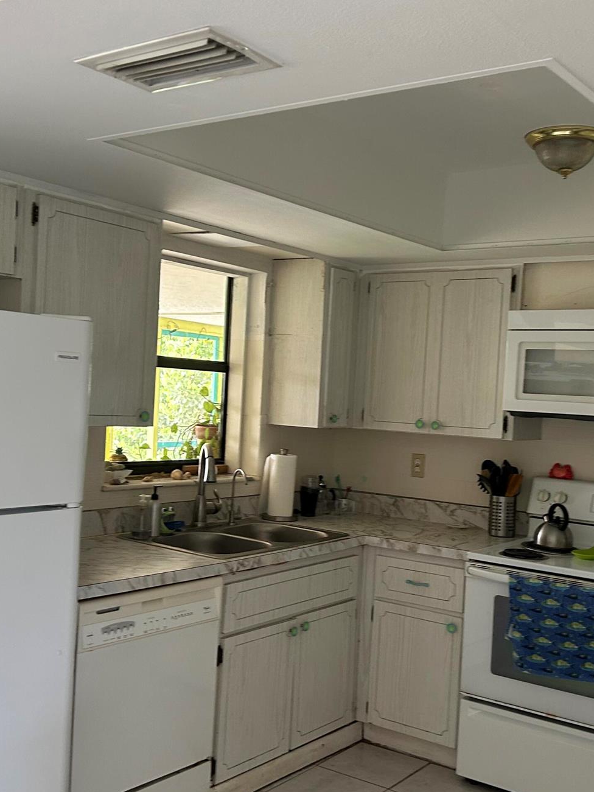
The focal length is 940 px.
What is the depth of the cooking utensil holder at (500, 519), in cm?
411.5
